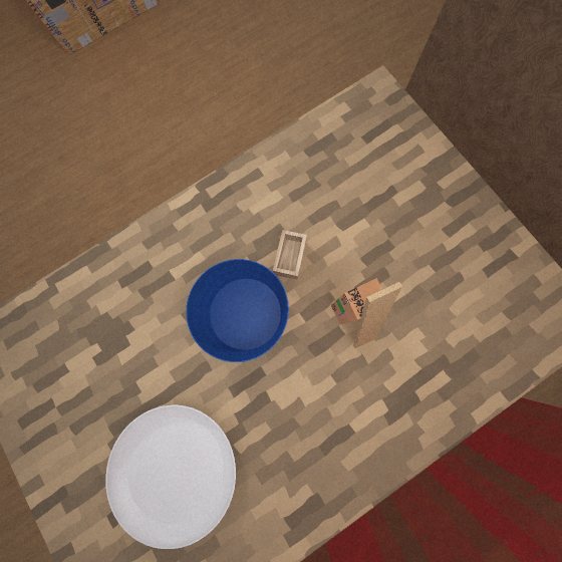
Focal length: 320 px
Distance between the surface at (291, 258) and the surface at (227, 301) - 6 inches
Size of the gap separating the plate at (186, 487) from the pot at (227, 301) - 4 inches
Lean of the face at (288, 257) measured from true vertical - 90°
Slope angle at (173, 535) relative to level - 36°
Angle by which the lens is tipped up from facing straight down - 11°
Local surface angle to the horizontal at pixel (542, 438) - 90°
